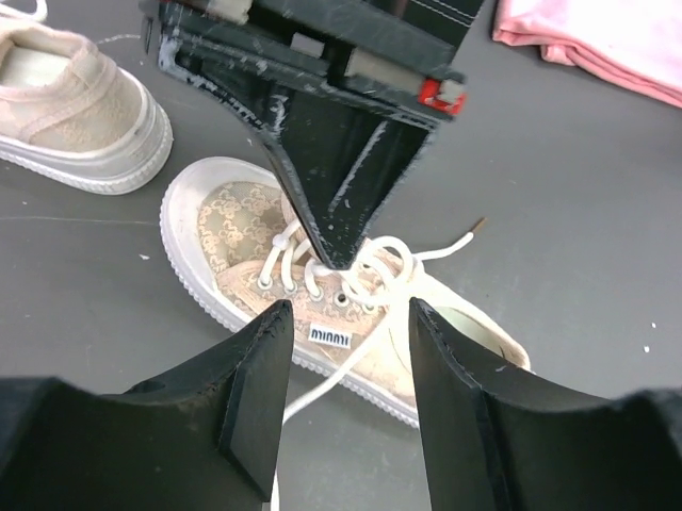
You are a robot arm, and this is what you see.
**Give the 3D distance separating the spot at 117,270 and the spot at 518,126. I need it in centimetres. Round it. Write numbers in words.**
Thirty-three centimetres

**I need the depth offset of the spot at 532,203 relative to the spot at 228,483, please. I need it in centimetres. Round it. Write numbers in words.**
Twenty-six centimetres

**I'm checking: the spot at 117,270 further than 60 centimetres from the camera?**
No

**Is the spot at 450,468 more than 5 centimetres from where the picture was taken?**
Yes

